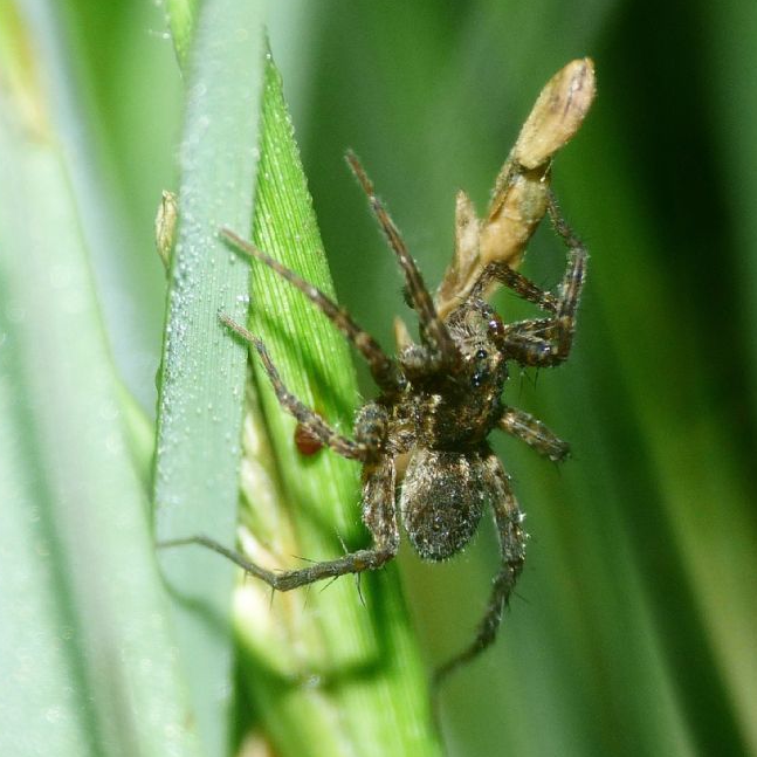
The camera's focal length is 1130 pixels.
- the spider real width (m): 0.01
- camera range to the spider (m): 0.04
